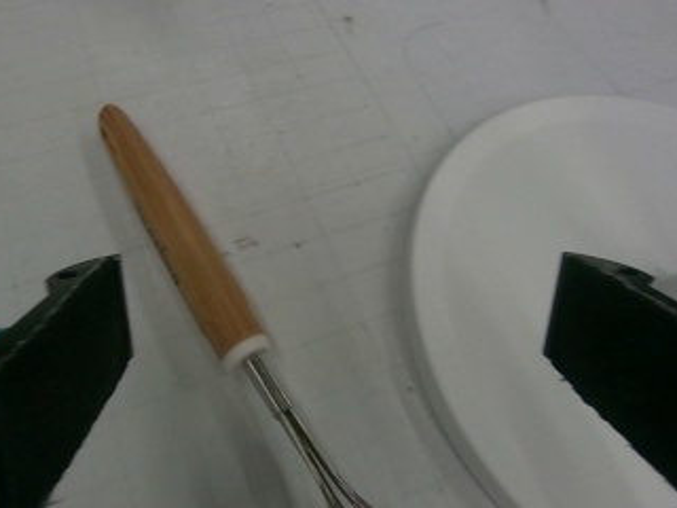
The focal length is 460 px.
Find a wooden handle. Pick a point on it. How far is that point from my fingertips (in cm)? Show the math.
Where the fingertips would meet: pixel (323, 280), depth ≈ 11.2 cm
Wooden handle: pixel (204, 280), depth ≈ 15.3 cm
Forward = object depth − fingertip depth = 15.3 − 11.2 = 4.1 cm
Right of the fingertips ≈ -3.6 cm
Down from the fingertips ≈ 0.2 cm
Distance = √(forward² + right² + down²) = √(4.1² + (-3.6)² + 0.2²) = 5.5 cm
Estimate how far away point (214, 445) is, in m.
0.150
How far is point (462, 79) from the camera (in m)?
0.232
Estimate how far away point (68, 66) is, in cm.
21.9
